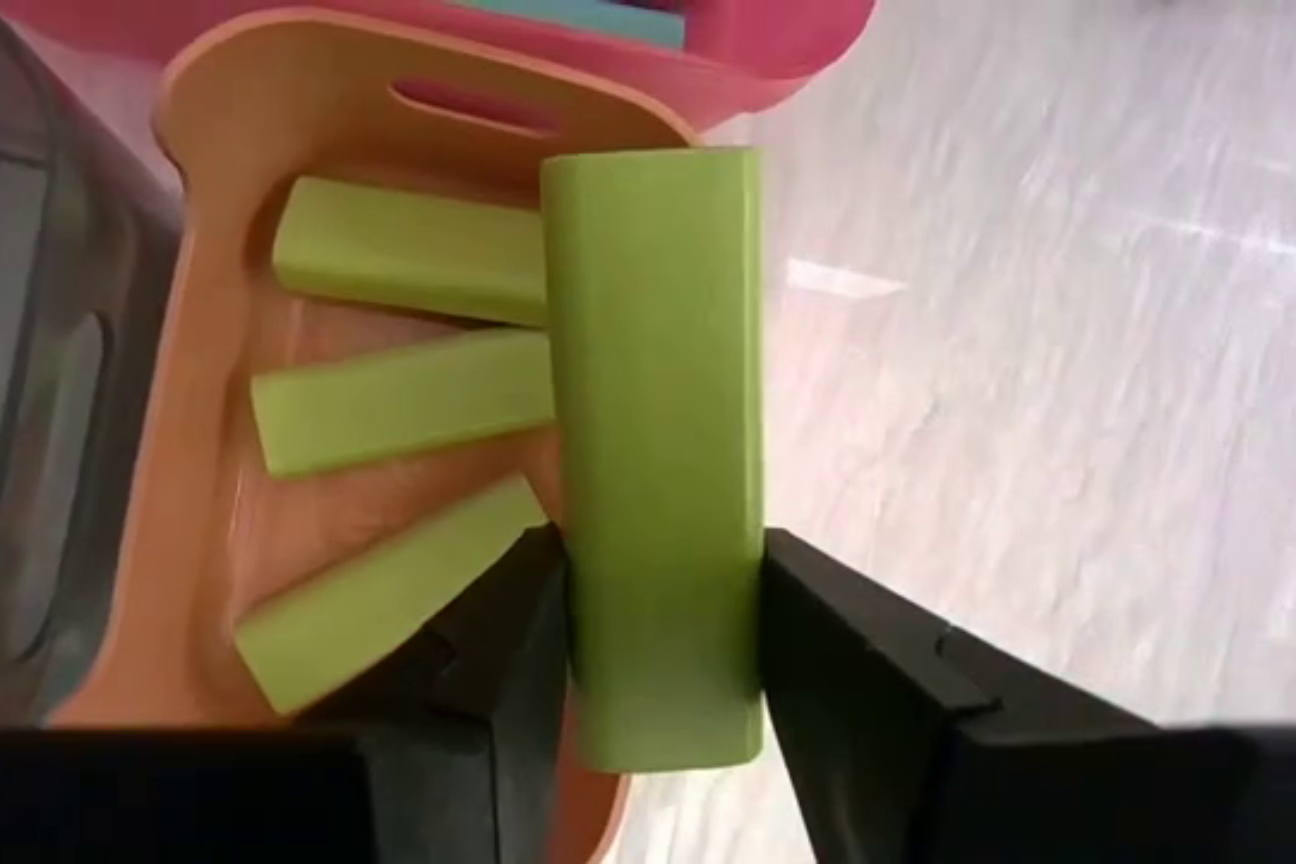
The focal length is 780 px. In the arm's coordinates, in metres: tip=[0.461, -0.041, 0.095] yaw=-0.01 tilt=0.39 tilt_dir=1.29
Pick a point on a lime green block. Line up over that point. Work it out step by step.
Lime green block: pixel (649, 433)
Going straight down, the gripper lands at: (653, 565)
Offset right in the picture: about -0.004 m
Offset up in the picture: about 0.018 m
Picture right, in the arm's axes = (cos(yaw), sin(yaw)) = (cos(-0.01), sin(-0.01)) = (1.000, -0.010)
Picture up, in the arm's axes = (-sin(yaw), cos(yaw)) = (0.010, 1.000)
Move = offset right * picture right + offset up * picture up = -0.004 * (1.000, -0.010) + 0.018 * (0.010, 1.000) = (-0.004, 0.018) m
Target = tip + move = (0.461, -0.041) + (-0.004, 0.018) = (0.457, -0.023) m
Length of the move = sqrt((-0.004)^2 + 0.018^2) = 0.018 m
Already lined up (within 0.02 m)? 0.018 < 0.02, so yes
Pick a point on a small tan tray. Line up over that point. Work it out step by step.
Small tan tray: pixel (195, 361)
Going straight down, the gripper lands at: (653, 565)
Offset right in the picture: about -0.081 m
Offset up in the picture: about 0.033 m
Picture right, in the arm's axes = (cos(yaw), sin(yaw)) = (cos(-0.01), sin(-0.01)) = (1.000, -0.010)
Picture up, in the arm's axes = (-sin(yaw), cos(yaw)) = (0.010, 1.000)
Move = offset right * picture right + offset up * picture up = -0.081 * (1.000, -0.010) + 0.033 * (0.010, 1.000) = (-0.081, 0.034) m
Target = tip + move = (0.461, -0.041) + (-0.081, 0.034) = (0.380, -0.007) m
Length of the move = sqrt((-0.081)^2 + 0.034^2) = 0.088 m
Already lined up (within 0.02 m)? 0.088 >= 0.02, so no
